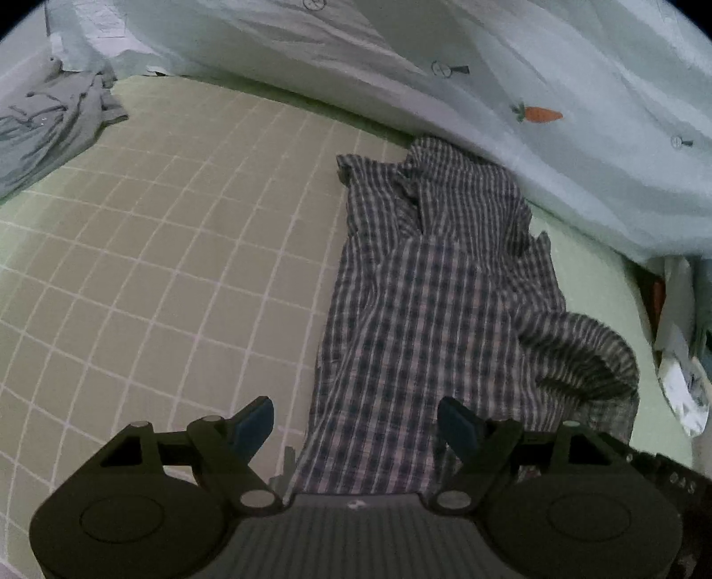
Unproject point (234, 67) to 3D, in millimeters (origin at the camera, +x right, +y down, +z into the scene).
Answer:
(-189, -387, 365)

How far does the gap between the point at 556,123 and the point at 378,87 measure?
0.854 feet

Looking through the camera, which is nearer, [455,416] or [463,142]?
[455,416]

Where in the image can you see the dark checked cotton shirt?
(427, 303)

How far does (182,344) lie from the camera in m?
0.194

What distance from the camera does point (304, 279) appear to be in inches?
9.91

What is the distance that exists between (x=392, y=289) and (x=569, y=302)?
293 mm

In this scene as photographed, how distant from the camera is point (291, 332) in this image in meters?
0.227

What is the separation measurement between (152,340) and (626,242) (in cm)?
80.3

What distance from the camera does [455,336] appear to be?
0.796 feet

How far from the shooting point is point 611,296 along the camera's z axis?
18.19 inches

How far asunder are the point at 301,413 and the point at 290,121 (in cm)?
36.0

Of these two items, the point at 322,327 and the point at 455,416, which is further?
the point at 322,327

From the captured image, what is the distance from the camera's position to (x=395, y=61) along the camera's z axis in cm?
33.0

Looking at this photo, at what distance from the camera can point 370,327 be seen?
237 millimetres

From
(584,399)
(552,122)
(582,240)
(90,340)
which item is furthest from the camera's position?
(582,240)

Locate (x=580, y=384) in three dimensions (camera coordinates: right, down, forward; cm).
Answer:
(21.7, 6.0, 26.7)

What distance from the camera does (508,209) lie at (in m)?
0.391
